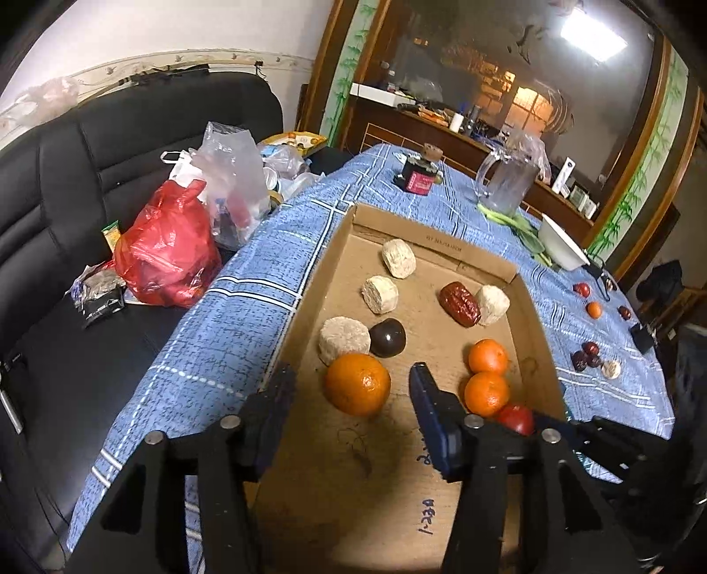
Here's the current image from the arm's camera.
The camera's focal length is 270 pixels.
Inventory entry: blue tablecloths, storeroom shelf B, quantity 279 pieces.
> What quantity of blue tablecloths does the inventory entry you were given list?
The entry lists 279 pieces.
> Where along the depth axis is the spot at (277,460), counting from the camera? Tell me briefly.
Depth: 4.8 inches.
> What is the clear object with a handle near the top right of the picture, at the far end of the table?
It is a clear pitcher or jug with a handle.
> I'd like the distance from the camera to the large orange at (358,385). Tell me briefly.
Roughly 5.2 inches.
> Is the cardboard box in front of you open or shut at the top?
The cardboard box is open at the top.
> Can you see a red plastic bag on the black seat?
Yes, a red plastic bag is sitting on the black seat.
